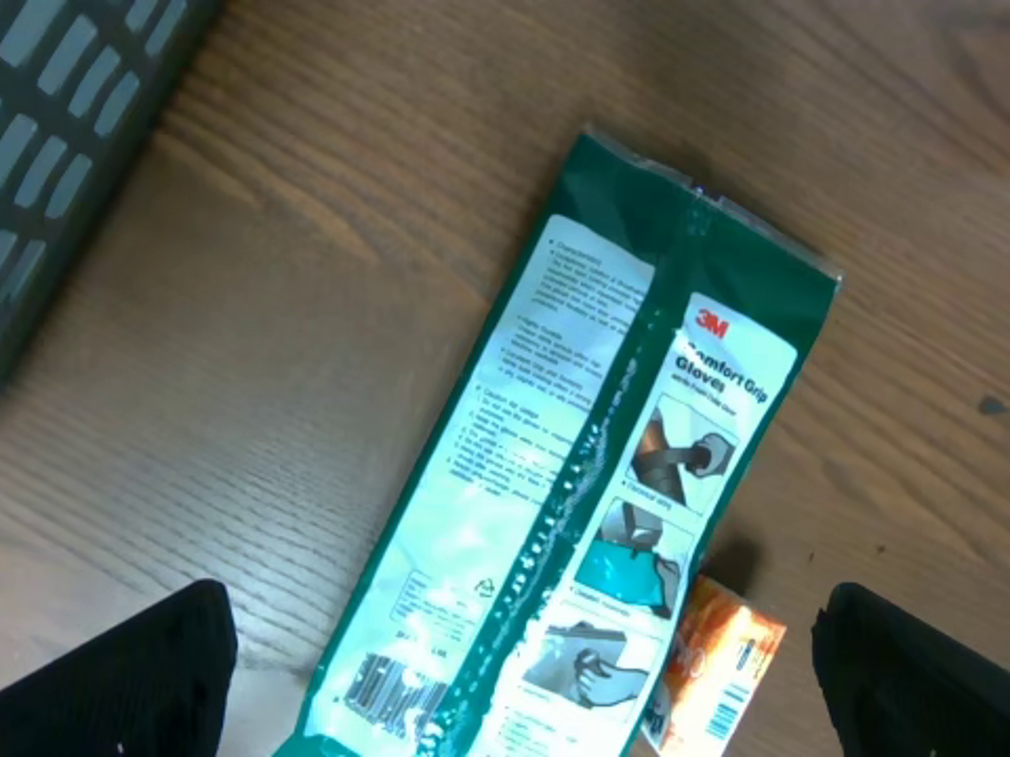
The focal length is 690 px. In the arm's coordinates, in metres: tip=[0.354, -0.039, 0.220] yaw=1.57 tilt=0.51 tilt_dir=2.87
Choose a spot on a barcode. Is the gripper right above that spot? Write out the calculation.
Barcode: pixel (396, 686)
Going straight down, the gripper lands at: (450, 474)
Offset right in the image ≈ -0.021 m
Offset up in the image ≈ -0.088 m
Image right, in the arm's axes = (cos(yaw), sin(yaw)) = (cos(1.57), sin(1.57)) = (0.001, 1.000)
Image up, in the arm's axes = (-sin(yaw), cos(yaw)) = (-1.000, 0.001)
Move = offset right × image right + offset up × image up = -0.021 × (0.001, 1.000) + (-0.088) × (-1.000, 0.001) = (0.088, -0.021) m
New position = tip + move = (0.354, -0.039) + (0.088, -0.021) = (0.442, -0.060) m
Distance to move = √(0.088² + (-0.021)²) = 0.090 m
Lined up (within 0.02 m)? 0.090 ≥ 0.02, so no
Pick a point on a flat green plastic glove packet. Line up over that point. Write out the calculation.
Flat green plastic glove packet: pixel (579, 484)
Going straight down, the gripper lands at: (450, 474)
Offset right in the image ≈ 0.053 m
Offset up in the image ≈ -0.004 m
Image right, in the arm's axes = (cos(yaw), sin(yaw)) = (cos(1.57), sin(1.57)) = (0.001, 1.000)
Image up, in the arm's axes = (-sin(yaw), cos(yaw)) = (-1.000, 0.001)
Move = offset right × image right + offset up × image up = 0.053 × (0.001, 1.000) + (-0.004) × (-1.000, 0.001) = (0.004, 0.053) m
New position = tip + move = (0.354, -0.039) + (0.004, 0.053) = (0.358, 0.014) m
Distance to move = √(0.004² + 0.053²) = 0.053 m
Lined up before the move (within 0.02 m)? 0.053 ≥ 0.02, so no
